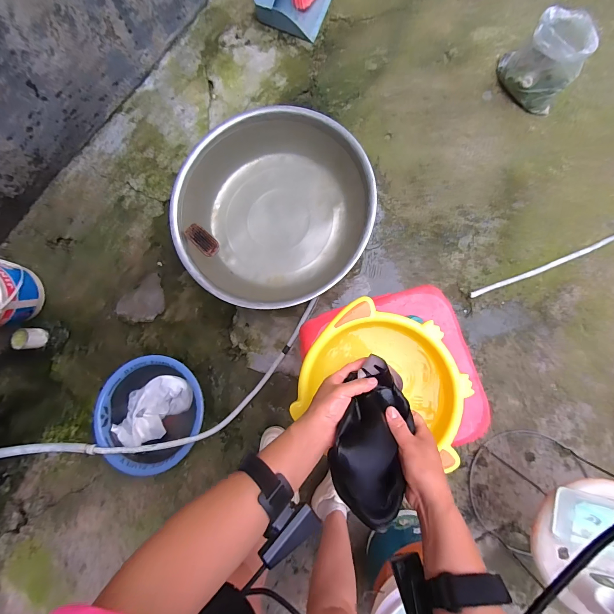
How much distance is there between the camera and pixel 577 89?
3.559 feet

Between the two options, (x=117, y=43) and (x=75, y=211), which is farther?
(x=75, y=211)

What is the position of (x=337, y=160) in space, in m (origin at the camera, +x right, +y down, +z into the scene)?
(0.102, -0.487, 1.041)

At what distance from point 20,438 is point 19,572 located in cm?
43.0

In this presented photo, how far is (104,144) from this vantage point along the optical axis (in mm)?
1197

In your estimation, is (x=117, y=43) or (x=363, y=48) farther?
(x=363, y=48)

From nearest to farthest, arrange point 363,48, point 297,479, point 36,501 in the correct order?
point 297,479 < point 36,501 < point 363,48

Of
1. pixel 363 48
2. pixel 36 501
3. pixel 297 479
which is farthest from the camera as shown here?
pixel 363 48

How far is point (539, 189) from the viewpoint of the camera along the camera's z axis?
1074 mm

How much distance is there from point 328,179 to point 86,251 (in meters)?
0.97

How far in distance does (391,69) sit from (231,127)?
0.65 m

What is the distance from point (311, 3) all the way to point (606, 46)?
3.455 ft

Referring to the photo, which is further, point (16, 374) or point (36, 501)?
point (16, 374)

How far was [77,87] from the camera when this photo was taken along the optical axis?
105.2 centimetres

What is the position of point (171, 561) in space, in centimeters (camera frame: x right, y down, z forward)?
(-11.3, 21.3, 26.2)

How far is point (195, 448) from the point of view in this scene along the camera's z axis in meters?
1.11

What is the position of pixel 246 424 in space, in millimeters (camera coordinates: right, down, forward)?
(-215, 415, 1100)

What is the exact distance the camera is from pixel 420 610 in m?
0.32

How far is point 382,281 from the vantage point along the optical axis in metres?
1.10

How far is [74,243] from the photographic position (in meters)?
1.22

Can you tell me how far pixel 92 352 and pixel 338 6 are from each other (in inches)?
64.96

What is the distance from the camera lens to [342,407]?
405mm

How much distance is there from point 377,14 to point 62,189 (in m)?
1.39
